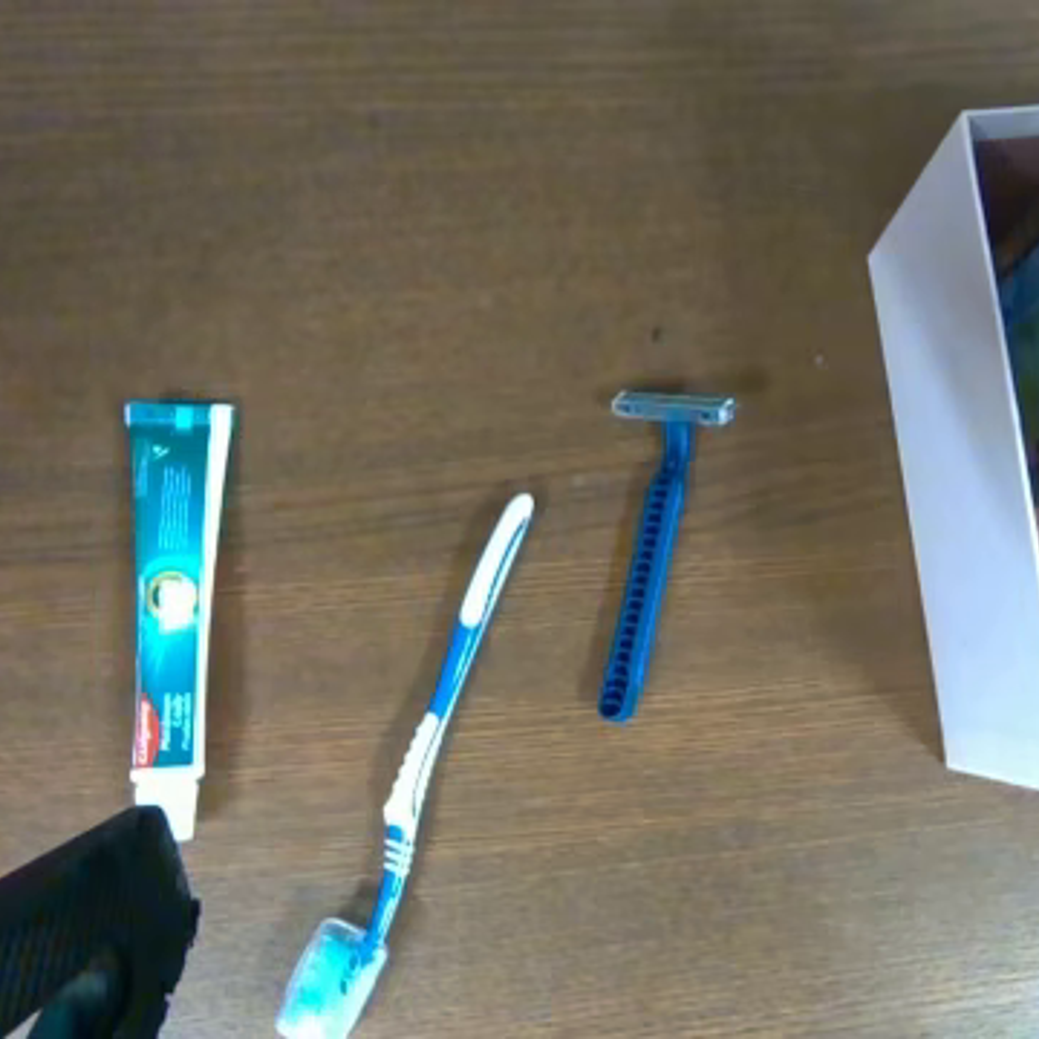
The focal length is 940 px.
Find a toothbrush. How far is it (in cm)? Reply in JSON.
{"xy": [344, 953], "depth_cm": 29.0}
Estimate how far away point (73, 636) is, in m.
0.314
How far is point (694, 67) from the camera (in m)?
0.365
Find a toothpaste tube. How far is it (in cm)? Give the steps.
Pixel: (177, 428)
Edges: (178, 402), (178, 838)
Apparent size = 838 - 402 = 436 px
Physical size: about 14.4 cm
Depth = focal length * physical size / apparent size = 940 * 14.4 / 436 = 31.0 cm
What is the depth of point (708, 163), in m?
0.358
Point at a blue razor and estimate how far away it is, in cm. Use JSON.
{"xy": [679, 408], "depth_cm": 32.7}
